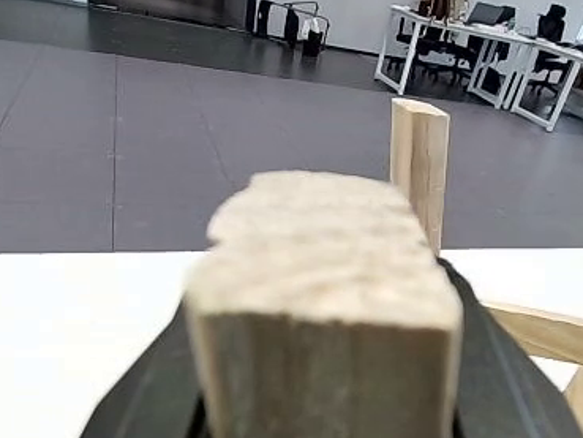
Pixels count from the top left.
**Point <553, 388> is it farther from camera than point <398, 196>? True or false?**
False.

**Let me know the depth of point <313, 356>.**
Looking through the camera, point <313, 356> is about 5.3 cm away.

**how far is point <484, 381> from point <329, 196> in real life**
The Euclidean distance from point <329, 196> to point <484, 381> measures 3.6 cm.

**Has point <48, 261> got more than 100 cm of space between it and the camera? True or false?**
False.

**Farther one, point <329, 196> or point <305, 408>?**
Of the two, point <329, 196> and point <305, 408>, the farther is point <329, 196>.

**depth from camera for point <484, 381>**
In this image, the depth of point <484, 381> is roughly 5.7 cm.

